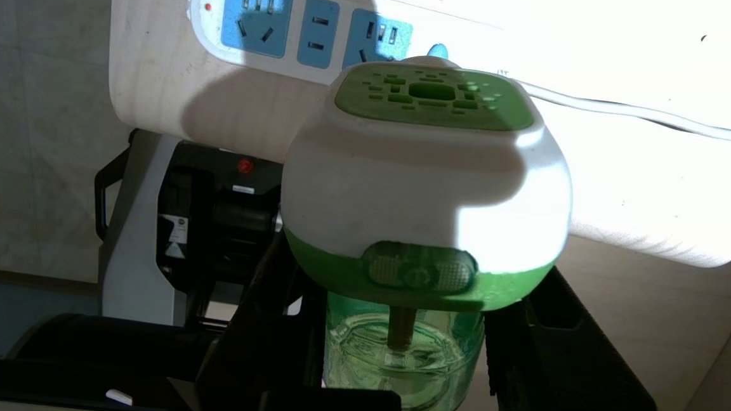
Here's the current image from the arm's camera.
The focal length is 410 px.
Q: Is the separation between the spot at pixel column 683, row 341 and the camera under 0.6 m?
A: no
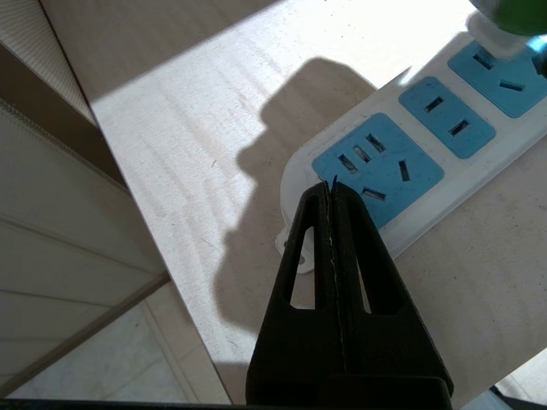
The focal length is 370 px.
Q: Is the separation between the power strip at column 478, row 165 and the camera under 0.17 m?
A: yes
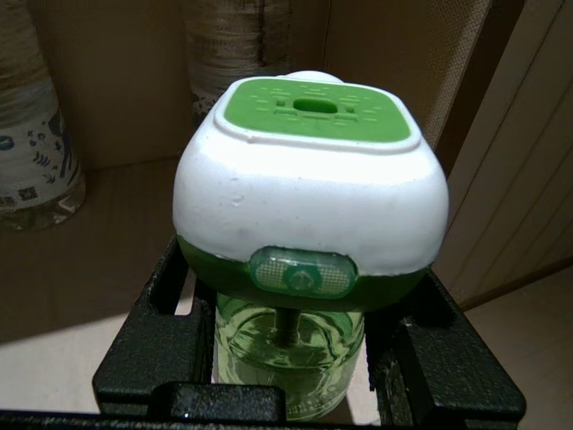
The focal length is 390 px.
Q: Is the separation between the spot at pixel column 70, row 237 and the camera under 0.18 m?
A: no
